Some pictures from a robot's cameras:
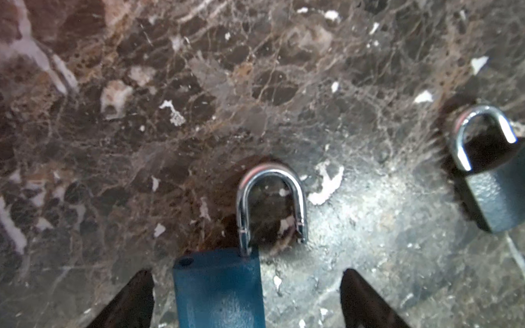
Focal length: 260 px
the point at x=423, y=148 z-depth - 12 centimeters.
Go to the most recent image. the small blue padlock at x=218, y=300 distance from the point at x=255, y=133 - 7 centimeters.
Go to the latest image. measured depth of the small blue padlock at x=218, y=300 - 11 centimeters.
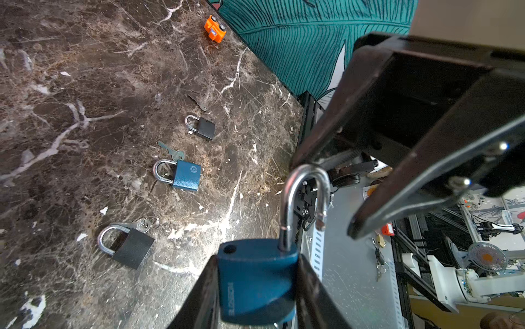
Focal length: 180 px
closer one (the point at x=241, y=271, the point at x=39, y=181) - The point at x=241, y=271.
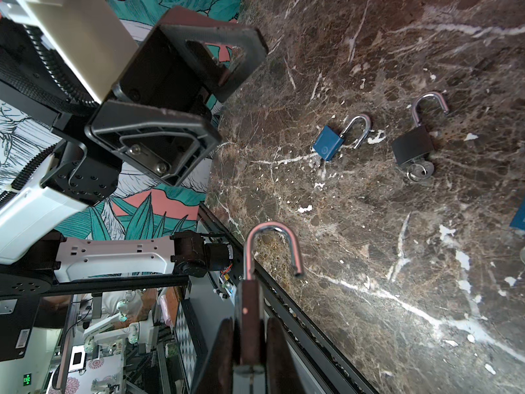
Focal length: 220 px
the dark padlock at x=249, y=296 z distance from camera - 9 centimeters.
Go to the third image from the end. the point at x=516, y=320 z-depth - 15 centimeters.
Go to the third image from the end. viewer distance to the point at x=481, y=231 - 14 centimeters.
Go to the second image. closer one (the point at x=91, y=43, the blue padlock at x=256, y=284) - The blue padlock at x=256, y=284.
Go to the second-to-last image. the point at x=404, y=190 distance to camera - 7 centimeters.
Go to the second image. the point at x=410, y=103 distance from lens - 11 centimeters.
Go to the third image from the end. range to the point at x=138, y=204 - 12 centimeters.
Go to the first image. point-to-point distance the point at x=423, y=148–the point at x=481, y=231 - 5 centimeters.
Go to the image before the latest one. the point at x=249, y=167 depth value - 36 centimeters.
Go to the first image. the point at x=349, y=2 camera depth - 11 centimeters.
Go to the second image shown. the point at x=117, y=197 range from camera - 22 centimeters.
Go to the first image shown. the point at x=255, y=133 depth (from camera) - 12 centimeters.
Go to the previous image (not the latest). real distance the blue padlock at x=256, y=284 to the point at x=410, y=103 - 12 centimeters.
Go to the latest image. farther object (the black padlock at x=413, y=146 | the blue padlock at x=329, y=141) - The blue padlock.
